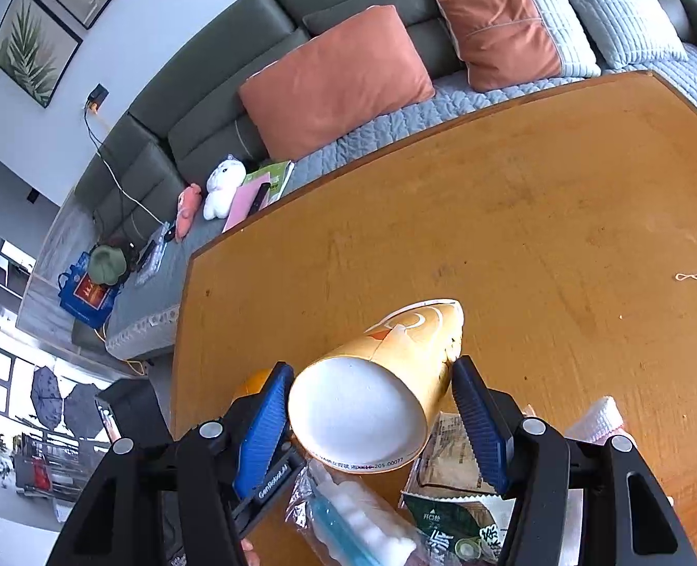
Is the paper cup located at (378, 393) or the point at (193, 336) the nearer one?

the paper cup located at (378, 393)

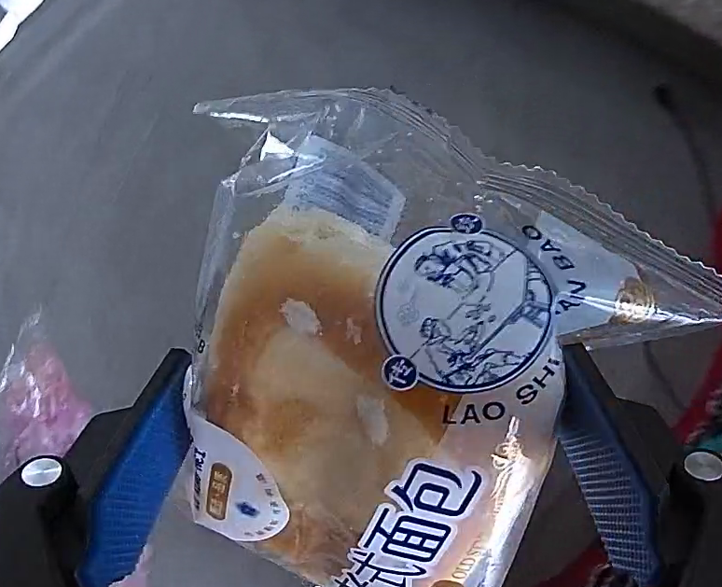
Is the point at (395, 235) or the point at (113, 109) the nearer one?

the point at (395, 235)

